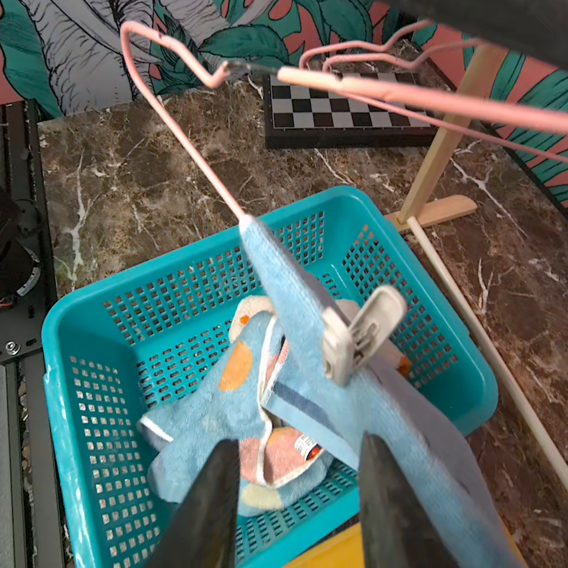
**How far left/right must the TCP travel to sit in line with the light blue towel @ (375, 404)?**
Right: 1.3 inches

**How far must the end effector move forward until its tips are level with the light blue towel @ (375, 404)?**
2.1 inches

